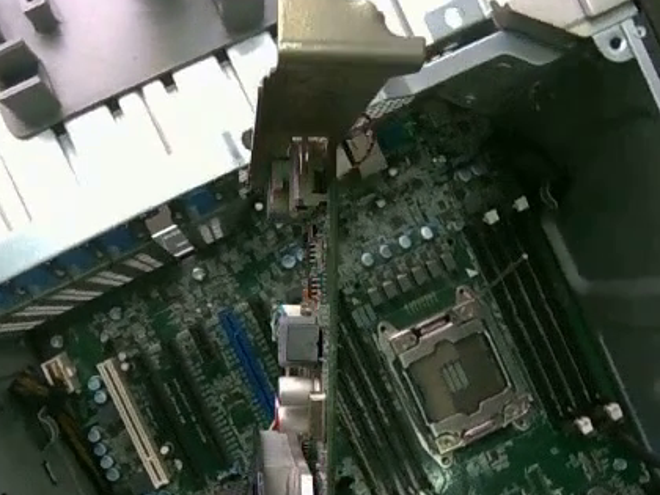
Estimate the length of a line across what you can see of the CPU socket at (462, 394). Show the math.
Physical size ≈ 8.4 cm
Opposite edges: (423, 320), (484, 436)
Size in pixels = √((484 - 423)² + (436 - 320)²) = 131 px
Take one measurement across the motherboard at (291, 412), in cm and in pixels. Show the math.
Physical size ≈ 32.4 cm
Opposite edges: (101, 483), (576, 308)
Size in pixels = √((576 - 101)² + (483 - 308)²) = 506 px
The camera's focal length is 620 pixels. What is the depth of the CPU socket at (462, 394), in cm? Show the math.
Distance = focal length · physical size / size in pixels = 620 · 8.4 / 131 = 39.8 cm
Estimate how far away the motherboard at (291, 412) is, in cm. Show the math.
Distance = focal length · physical size / size in pixels = 620 · 32.4 / 506 = 39.7 cm
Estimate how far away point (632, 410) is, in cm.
39.1
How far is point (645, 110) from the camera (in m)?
0.258
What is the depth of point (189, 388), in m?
0.395
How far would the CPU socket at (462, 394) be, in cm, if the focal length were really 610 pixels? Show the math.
Distance = focal length · physical size / size in pixels = 610 · 8.4 / 131 = 39.1 cm
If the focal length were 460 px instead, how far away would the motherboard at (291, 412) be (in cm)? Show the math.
Distance = focal length · physical size / size in pixels = 460 · 32.4 / 506 = 29.5 cm
